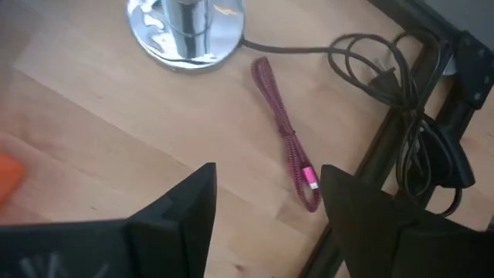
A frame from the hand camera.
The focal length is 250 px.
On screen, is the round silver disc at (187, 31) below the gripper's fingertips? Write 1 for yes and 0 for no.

0

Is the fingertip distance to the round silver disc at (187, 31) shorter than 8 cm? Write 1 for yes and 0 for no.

0

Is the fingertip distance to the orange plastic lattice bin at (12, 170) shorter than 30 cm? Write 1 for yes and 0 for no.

1

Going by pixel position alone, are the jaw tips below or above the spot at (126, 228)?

above

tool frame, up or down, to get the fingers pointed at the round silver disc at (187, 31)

up

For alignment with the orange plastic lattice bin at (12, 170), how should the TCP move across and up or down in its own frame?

left by 19.3 cm, down by 3.6 cm

